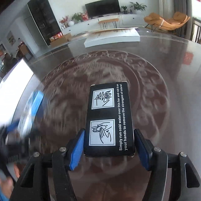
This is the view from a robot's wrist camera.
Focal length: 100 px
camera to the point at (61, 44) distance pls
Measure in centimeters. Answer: 234.9 centimeters
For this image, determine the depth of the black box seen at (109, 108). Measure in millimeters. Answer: 112 millimeters
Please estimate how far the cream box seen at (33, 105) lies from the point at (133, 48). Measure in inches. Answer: 12.1 inches
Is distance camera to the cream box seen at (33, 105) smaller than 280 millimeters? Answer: yes
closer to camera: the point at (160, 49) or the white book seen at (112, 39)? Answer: the point at (160, 49)
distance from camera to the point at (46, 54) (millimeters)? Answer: 455 millimeters
